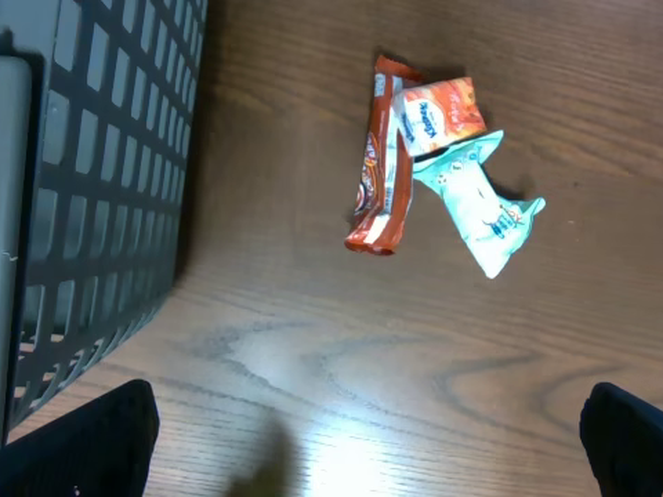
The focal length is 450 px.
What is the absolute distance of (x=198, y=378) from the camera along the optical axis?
1.339ft

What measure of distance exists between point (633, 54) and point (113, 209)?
0.462m

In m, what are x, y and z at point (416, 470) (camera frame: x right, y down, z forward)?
(0.079, 0.204, 0.406)

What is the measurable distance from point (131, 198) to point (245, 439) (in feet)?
0.820

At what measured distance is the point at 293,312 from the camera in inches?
16.03

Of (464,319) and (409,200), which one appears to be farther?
(464,319)

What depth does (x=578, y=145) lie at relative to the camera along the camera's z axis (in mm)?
404

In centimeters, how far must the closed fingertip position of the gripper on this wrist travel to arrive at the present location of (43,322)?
15.1

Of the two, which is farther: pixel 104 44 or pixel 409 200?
pixel 409 200

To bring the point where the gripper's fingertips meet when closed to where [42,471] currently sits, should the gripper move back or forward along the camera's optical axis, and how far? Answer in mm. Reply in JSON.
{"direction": "back", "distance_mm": 27}

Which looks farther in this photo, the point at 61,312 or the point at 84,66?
the point at 61,312

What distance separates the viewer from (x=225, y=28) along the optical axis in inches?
16.03

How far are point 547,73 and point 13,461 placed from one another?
0.462 metres

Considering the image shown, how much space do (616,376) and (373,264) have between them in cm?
25.6

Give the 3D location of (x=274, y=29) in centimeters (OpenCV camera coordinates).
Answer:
(-5.1, -19.7, 40.7)

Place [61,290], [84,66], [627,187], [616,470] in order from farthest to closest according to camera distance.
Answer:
[627,187] → [61,290] → [84,66] → [616,470]

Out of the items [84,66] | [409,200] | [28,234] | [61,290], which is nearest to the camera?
[28,234]

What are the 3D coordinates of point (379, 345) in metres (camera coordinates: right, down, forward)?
(0.044, 0.089, 0.406)

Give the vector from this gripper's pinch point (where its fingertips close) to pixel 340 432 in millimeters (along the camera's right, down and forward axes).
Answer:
(2, 134, 312)

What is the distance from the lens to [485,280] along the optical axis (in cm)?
40.5

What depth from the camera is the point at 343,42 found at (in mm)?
406

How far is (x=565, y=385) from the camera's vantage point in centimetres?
40.4

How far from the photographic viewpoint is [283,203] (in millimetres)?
407

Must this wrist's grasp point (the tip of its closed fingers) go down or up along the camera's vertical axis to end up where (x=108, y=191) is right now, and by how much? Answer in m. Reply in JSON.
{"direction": "up", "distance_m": 0.062}

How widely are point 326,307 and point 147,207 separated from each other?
0.585 feet

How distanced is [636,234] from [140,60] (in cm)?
43.0

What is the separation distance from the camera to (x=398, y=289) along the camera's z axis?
40.6 centimetres
